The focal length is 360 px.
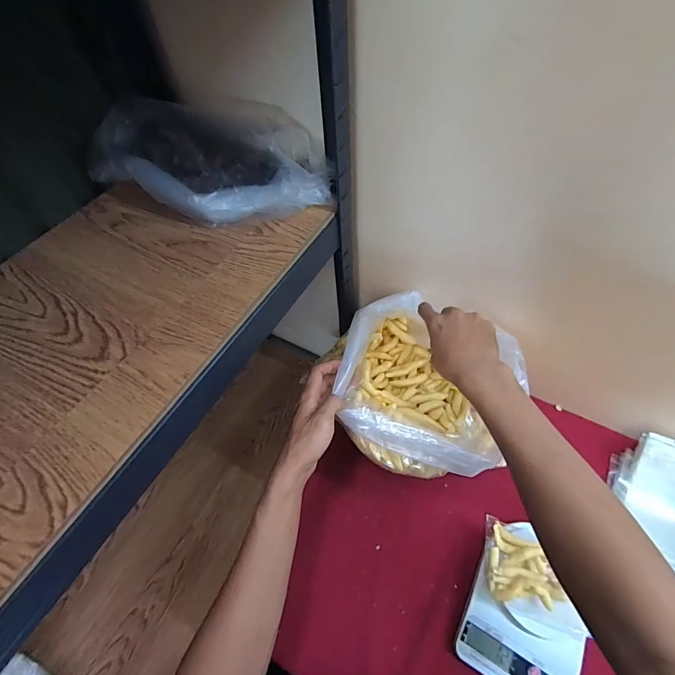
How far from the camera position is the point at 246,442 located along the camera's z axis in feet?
2.599

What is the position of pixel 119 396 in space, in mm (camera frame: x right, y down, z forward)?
(-191, 52, 314)

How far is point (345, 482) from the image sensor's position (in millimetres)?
528

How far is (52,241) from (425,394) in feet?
1.661

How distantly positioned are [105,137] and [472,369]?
51.4 cm

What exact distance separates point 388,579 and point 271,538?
0.704 ft

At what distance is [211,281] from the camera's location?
0.386 m

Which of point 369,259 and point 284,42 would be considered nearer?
point 284,42

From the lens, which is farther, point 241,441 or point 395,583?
point 241,441

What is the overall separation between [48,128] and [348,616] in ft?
2.340

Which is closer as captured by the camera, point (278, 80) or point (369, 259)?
point (278, 80)

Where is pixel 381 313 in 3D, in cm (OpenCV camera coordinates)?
(6.4, -3.5, 51.7)

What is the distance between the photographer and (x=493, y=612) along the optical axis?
44.1cm

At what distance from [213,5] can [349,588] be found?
73.1 centimetres

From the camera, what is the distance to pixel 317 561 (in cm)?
48.1

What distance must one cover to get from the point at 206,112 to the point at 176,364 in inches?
13.77

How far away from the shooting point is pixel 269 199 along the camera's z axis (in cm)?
40.9

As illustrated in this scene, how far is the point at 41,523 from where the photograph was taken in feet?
0.840

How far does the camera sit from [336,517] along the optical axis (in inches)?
20.06

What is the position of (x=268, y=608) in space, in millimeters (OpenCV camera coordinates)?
(-67, 263, 348)

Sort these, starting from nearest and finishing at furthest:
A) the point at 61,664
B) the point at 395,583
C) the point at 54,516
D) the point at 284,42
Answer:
the point at 54,516, the point at 284,42, the point at 395,583, the point at 61,664

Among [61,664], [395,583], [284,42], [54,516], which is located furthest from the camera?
[61,664]

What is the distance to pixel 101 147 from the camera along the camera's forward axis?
0.440m
